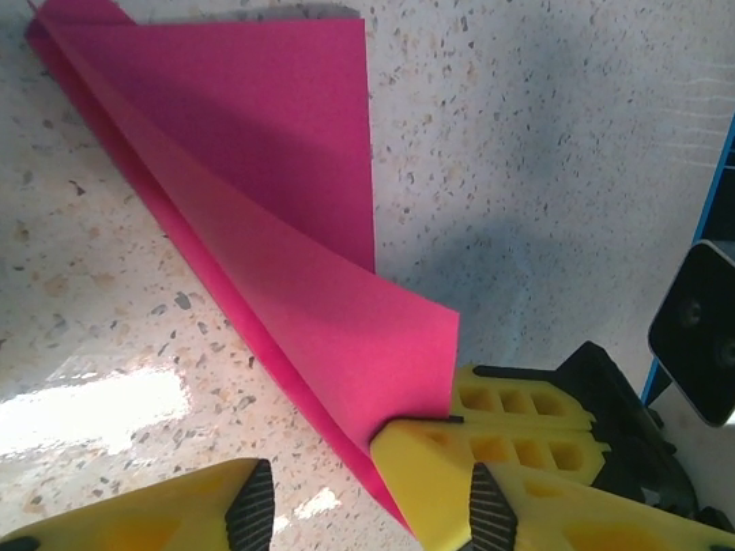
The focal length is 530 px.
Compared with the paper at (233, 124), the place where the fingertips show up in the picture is lower.
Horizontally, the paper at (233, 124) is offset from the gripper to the left.
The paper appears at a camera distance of 0.119 m.
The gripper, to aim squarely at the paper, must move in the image up.
